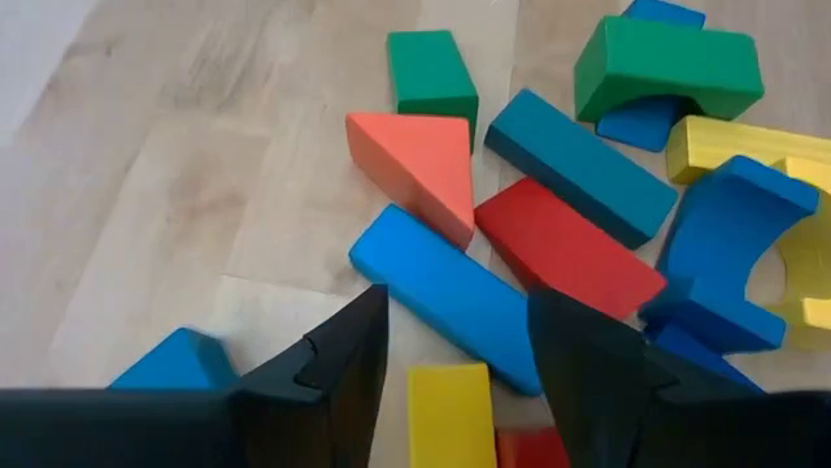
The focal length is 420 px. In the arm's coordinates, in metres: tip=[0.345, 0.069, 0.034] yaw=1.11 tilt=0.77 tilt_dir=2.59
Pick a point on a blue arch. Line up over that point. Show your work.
Blue arch: pixel (727, 222)
Where the gripper would land: (445, 330)
Error right in the picture ≈ 0.102 m
Error up in the picture ≈ 0.038 m
Picture right, in the arm's axes = (cos(yaw), sin(yaw)) = (cos(1.11), sin(1.11)) = (0.445, 0.896)
Picture up, in the arm's axes = (-sin(yaw), cos(yaw)) = (-0.896, 0.445)
Move = error right × picture right + error up × picture up = 0.102 × (0.445, 0.896) + 0.038 × (-0.896, 0.445) = (0.011, 0.108) m
Goal = tip + move = (0.345, 0.069) + (0.011, 0.108) = (0.356, 0.177) m
Distance to move = √(0.011² + 0.108²) = 0.109 m
Lined up before the move (within 0.02 m)? 0.109 ≥ 0.02, so no
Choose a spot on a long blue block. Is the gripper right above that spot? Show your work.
Long blue block: pixel (447, 298)
Where the gripper would land: (445, 330)
Error right in the picture ≈ 0.000 m
Error up in the picture ≈ 0.010 m
Picture right, in the arm's axes = (cos(yaw), sin(yaw)) = (cos(1.11), sin(1.11)) = (0.445, 0.896)
Picture up, in the arm's axes = (-sin(yaw), cos(yaw)) = (-0.896, 0.445)
Move = error right × picture right + error up × picture up = 0.000 × (0.445, 0.896) + 0.010 × (-0.896, 0.445) = (-0.009, 0.004) m
Goal = tip + move = (0.345, 0.069) + (-0.009, 0.004) = (0.336, 0.073) m
Distance to move = √((-0.009)² + 0.004²) = 0.010 m
Lined up (within 0.02 m)? 0.010 < 0.02, so yes
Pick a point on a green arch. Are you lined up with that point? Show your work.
Green arch: pixel (666, 65)
Where the gripper would land: (445, 330)
Error right in the picture ≈ 0.083 m
Error up in the picture ≈ 0.095 m
Picture right, in the arm's axes = (cos(yaw), sin(yaw)) = (cos(1.11), sin(1.11)) = (0.445, 0.896)
Picture up, in the arm's axes = (-sin(yaw), cos(yaw)) = (-0.896, 0.445)
Move = error right × picture right + error up × picture up = 0.083 × (0.445, 0.896) + 0.095 × (-0.896, 0.445) = (-0.048, 0.117) m
Goal = tip + move = (0.345, 0.069) + (-0.048, 0.117) = (0.297, 0.186) m
Distance to move = √((-0.048)² + 0.117²) = 0.126 m
Lined up (within 0.02 m)? 0.126 ≥ 0.02, so no
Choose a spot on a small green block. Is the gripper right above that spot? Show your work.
Small green block: pixel (435, 74)
Where the gripper would land: (445, 330)
Error right in the picture ≈ -0.002 m
Error up in the picture ≈ 0.096 m
Picture right, in the arm's axes = (cos(yaw), sin(yaw)) = (cos(1.11), sin(1.11)) = (0.445, 0.896)
Picture up, in the arm's axes = (-sin(yaw), cos(yaw)) = (-0.896, 0.445)
Move = error right × picture right + error up × picture up = -0.002 × (0.445, 0.896) + 0.096 × (-0.896, 0.445) = (-0.087, 0.041) m
Goal = tip + move = (0.345, 0.069) + (-0.087, 0.041) = (0.258, 0.110) m
Distance to move = √((-0.087)² + 0.041²) = 0.096 m
Lined up (within 0.02 m)? 0.096 ≥ 0.02, so no
